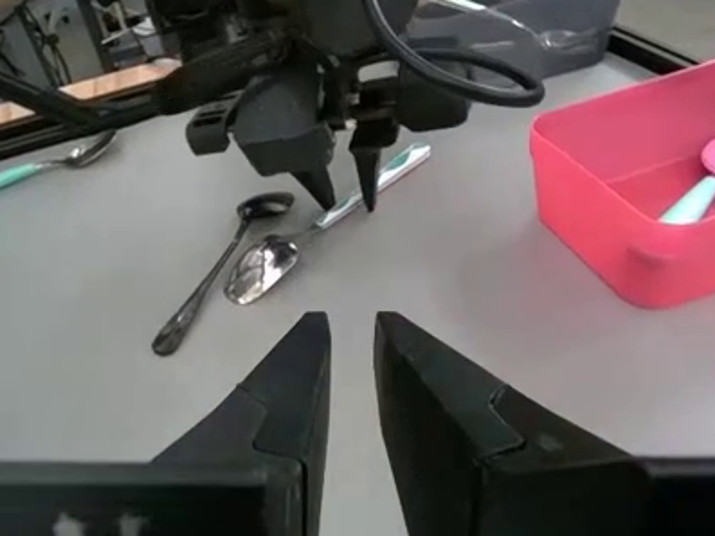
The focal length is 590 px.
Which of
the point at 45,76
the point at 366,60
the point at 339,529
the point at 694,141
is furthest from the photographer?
the point at 45,76

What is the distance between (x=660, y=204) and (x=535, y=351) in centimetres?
15.1

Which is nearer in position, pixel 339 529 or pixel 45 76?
pixel 339 529

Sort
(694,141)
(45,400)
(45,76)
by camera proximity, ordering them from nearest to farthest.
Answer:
(45,400)
(694,141)
(45,76)

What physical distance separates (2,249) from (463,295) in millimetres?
365

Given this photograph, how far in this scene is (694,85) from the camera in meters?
0.390

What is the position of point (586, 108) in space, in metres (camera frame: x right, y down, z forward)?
(0.142, -0.100, 0.372)

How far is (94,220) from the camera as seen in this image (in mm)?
465

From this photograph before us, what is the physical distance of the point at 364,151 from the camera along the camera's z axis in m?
0.378

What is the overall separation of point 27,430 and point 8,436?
1.1cm

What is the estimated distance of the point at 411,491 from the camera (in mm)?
87

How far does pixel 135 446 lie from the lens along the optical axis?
0.985ft

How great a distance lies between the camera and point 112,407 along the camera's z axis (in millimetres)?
322

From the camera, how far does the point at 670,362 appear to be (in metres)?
0.305

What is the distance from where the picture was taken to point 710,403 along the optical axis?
0.287m

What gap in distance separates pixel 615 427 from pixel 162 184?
0.384 m

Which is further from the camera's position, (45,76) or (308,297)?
(45,76)

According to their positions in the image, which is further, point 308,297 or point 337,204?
point 337,204

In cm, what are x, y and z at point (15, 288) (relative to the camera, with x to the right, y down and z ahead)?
(-25.3, 1.6, 41.1)

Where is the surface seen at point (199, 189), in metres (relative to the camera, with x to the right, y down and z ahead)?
(-0.133, -0.066, 0.477)

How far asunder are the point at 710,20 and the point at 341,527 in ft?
9.392

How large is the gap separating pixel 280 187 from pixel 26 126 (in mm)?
322

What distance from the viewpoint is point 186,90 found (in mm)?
358
